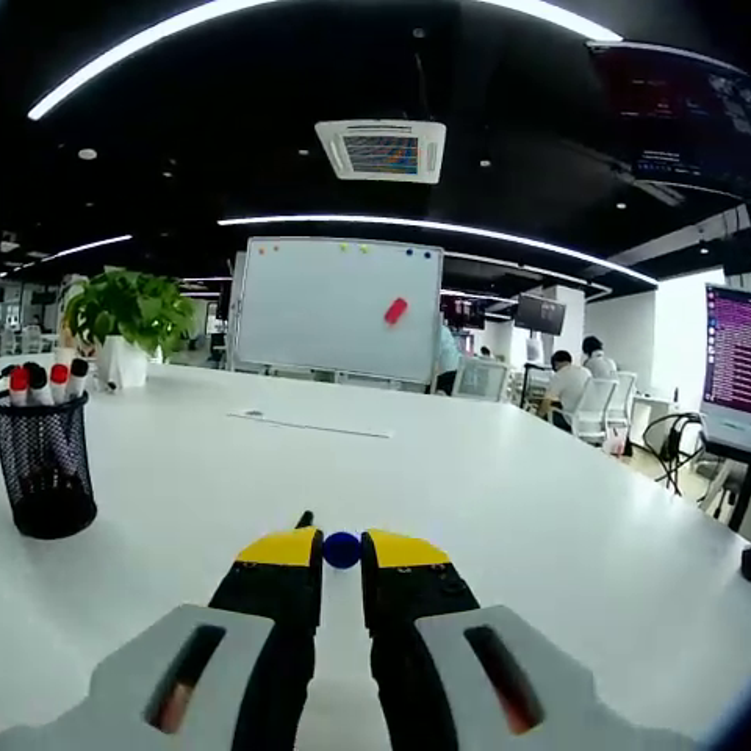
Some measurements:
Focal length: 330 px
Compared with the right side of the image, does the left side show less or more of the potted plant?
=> more
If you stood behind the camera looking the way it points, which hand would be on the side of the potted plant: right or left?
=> left
